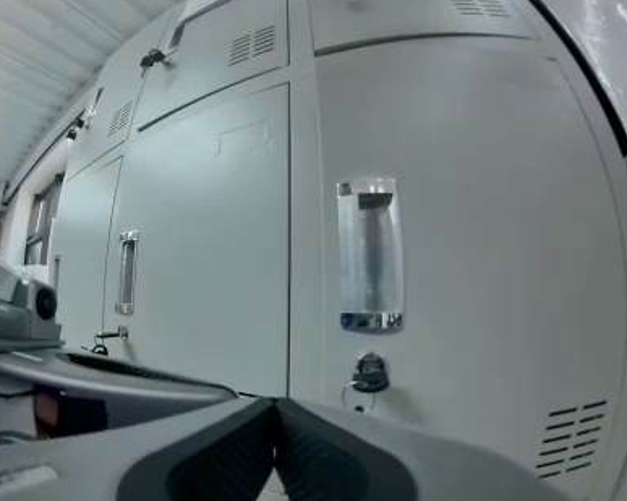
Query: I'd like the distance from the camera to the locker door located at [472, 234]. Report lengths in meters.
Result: Approx. 0.171 m
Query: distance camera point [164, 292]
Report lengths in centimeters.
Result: Approx. 23.8 cm
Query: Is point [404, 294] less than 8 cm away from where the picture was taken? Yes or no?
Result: No
